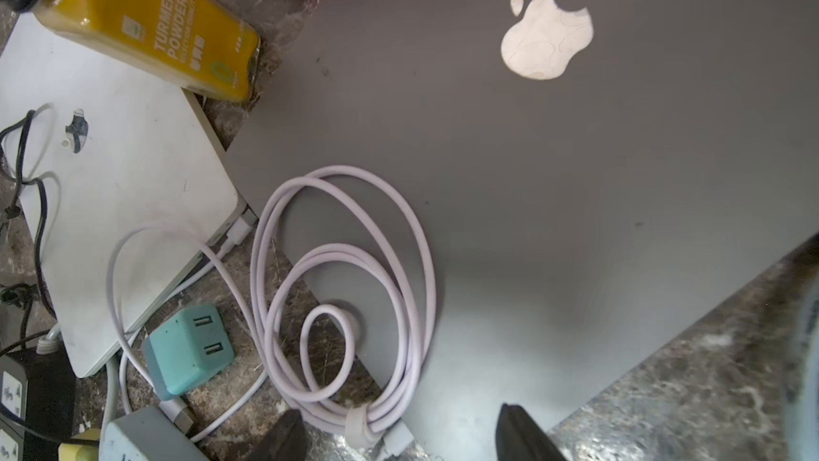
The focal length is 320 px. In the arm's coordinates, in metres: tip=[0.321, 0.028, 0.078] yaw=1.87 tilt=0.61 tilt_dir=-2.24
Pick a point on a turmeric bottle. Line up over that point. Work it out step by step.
Turmeric bottle: at (145, 31)
Going straight down, the gripper lands at: (446, 367)
Offset right in the image ≈ -0.123 m
Offset up in the image ≈ 0.140 m
Image right, in the arm's axes = (cos(yaw), sin(yaw)) = (cos(1.87), sin(1.87)) = (-0.295, 0.956)
Image up, in the arm's axes = (-sin(yaw), cos(yaw)) = (-0.956, -0.295)
Move = offset right × image right + offset up × image up = -0.123 × (-0.295, 0.956) + 0.140 × (-0.956, -0.295) = (-0.098, -0.159) m
New position = tip + move = (0.321, 0.028) + (-0.098, -0.159) = (0.223, -0.131) m
Distance to move = √((-0.098)² + (-0.159)²) = 0.187 m
Lined up to begin with (within 0.02 m)? 0.187 ≥ 0.02, so no
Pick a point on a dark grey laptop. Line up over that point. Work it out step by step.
Dark grey laptop: at (566, 194)
Going straight down, the gripper lands at: (446, 367)
Offset right in the image ≈ 0.048 m
Offset up in the image ≈ 0.069 m
Image right, in the arm's axes = (cos(yaw), sin(yaw)) = (cos(1.87), sin(1.87)) = (-0.295, 0.956)
Image up, in the arm's axes = (-sin(yaw), cos(yaw)) = (-0.956, -0.295)
Move = offset right × image right + offset up × image up = 0.048 × (-0.295, 0.956) + 0.069 × (-0.956, -0.295) = (-0.080, 0.026) m
New position = tip + move = (0.321, 0.028) + (-0.080, 0.026) = (0.241, 0.054) m
Distance to move = √((-0.080)² + 0.026²) = 0.084 m
Lined up to begin with (within 0.02 m)? 0.084 ≥ 0.02, so no
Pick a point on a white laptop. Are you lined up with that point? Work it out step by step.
White laptop: at (115, 194)
Going straight down, the gripper lands at: (446, 367)
Offset right in the image ≈ -0.248 m
Offset up in the image ≈ 0.086 m
Image right, in the arm's axes = (cos(yaw), sin(yaw)) = (cos(1.87), sin(1.87)) = (-0.295, 0.956)
Image up, in the arm's axes = (-sin(yaw), cos(yaw)) = (-0.956, -0.295)
Move = offset right × image right + offset up × image up = -0.248 × (-0.295, 0.956) + 0.086 × (-0.956, -0.295) = (-0.009, -0.262) m
New position = tip + move = (0.321, 0.028) + (-0.009, -0.262) = (0.312, -0.234) m
Distance to move = √((-0.009)² + (-0.262)²) = 0.262 m
Lined up (within 0.02 m)? 0.262 ≥ 0.02, so no
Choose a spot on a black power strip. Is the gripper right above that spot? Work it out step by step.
Black power strip: at (21, 404)
Going straight down, the gripper lands at: (446, 367)
Offset right in the image ≈ -0.354 m
Offset up in the image ≈ -0.070 m
Image right, in the arm's axes = (cos(yaw), sin(yaw)) = (cos(1.87), sin(1.87)) = (-0.295, 0.956)
Image up, in the arm's axes = (-sin(yaw), cos(yaw)) = (-0.956, -0.295)
Move = offset right × image right + offset up × image up = -0.354 × (-0.295, 0.956) + (-0.070) × (-0.956, -0.295) = (0.171, -0.318) m
New position = tip + move = (0.321, 0.028) + (0.171, -0.318) = (0.492, -0.290) m
Distance to move = √(0.171² + (-0.318)²) = 0.361 m
Lined up (within 0.02 m)? 0.361 ≥ 0.02, so no
